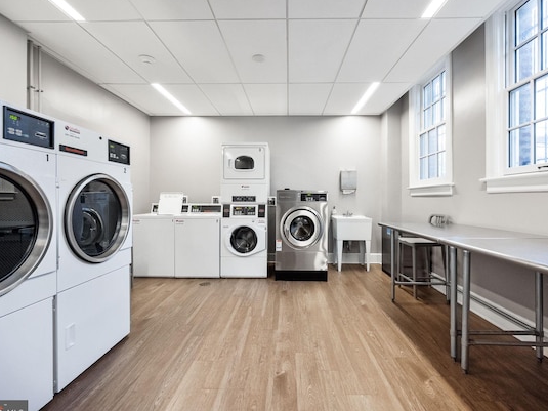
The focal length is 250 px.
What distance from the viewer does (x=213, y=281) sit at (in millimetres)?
3439

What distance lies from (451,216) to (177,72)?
3.51m

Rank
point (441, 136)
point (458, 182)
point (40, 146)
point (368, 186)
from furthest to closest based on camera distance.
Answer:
point (368, 186) → point (441, 136) → point (458, 182) → point (40, 146)

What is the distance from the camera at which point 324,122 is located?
437cm

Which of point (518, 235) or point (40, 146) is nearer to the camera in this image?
point (40, 146)

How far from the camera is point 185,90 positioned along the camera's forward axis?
342 centimetres

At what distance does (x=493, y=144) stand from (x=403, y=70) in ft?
4.12

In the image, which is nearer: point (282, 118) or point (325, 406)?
point (325, 406)

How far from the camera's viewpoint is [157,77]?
3070 millimetres

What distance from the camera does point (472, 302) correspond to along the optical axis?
93.6 inches

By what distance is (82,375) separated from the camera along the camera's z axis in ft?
5.22

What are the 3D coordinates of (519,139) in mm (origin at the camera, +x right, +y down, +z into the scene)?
(2090, -556, 2007)

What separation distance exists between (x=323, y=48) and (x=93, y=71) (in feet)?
8.58

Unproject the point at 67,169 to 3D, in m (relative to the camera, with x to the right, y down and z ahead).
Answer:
(-1.15, -0.20, 1.45)

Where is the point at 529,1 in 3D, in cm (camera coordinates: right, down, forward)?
(208, -166, 191)

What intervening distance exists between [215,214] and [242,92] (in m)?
1.75

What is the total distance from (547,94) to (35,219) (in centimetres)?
344

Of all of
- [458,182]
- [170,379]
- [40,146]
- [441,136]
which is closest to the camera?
[40,146]

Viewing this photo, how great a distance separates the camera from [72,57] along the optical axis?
270cm

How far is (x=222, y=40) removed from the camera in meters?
2.31

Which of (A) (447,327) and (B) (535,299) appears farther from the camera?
(A) (447,327)

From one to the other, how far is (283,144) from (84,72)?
2.81 meters

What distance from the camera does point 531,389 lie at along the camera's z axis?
136 cm
